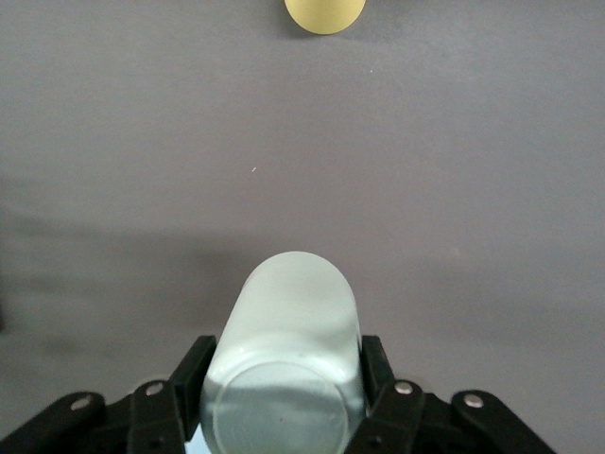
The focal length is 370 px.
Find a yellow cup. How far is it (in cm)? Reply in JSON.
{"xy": [326, 14], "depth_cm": 31.1}
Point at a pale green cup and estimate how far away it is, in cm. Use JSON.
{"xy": [291, 331], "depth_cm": 12.6}
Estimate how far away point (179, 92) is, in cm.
36.3
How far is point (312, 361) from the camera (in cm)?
11.6
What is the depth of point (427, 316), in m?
0.412
